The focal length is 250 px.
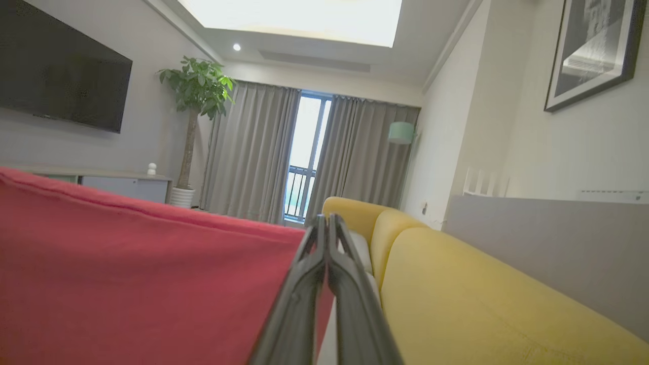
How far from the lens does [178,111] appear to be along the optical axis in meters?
3.126

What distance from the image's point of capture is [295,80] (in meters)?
3.557

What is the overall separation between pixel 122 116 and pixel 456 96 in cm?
300.5

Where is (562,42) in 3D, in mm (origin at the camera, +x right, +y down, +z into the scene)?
(1114, -749, 1102)

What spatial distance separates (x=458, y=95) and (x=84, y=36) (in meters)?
2.957

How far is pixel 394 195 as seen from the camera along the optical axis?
11.449ft

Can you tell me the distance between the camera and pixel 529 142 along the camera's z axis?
1.273 meters

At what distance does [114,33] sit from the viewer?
7.100 ft

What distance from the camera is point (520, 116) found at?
4.612 ft

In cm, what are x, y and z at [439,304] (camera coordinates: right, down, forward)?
(26.0, 23.4, 56.3)

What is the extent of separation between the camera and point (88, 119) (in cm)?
207.1

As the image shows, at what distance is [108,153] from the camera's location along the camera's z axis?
2372 millimetres

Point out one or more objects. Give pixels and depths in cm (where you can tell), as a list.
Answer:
- yellow sofa (456, 284): 56.2 cm
- dark television (56, 86): 177.8 cm
- bright window (304, 156)
- low cabinet (124, 186): 224.2 cm
- potted plant (194, 92): 291.0 cm

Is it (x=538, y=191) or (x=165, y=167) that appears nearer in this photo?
(x=538, y=191)

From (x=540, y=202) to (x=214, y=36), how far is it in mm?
3856

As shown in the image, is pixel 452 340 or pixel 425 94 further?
pixel 425 94

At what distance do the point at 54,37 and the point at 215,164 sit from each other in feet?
7.530

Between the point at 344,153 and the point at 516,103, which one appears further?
the point at 344,153
